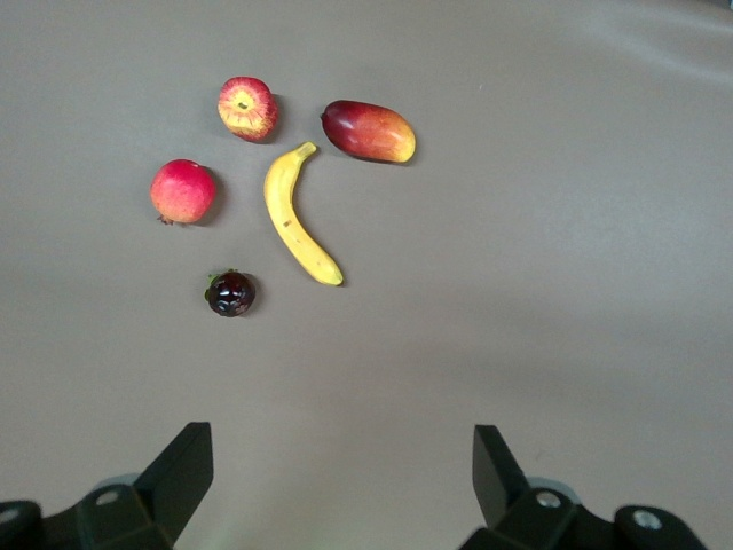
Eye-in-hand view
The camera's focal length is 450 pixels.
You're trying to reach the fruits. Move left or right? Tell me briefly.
From what I can see, left.
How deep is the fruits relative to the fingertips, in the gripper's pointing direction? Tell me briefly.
Looks like 41.1cm.
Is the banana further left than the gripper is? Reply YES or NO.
YES
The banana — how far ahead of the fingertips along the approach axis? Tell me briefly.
About 41.6cm along the axis.
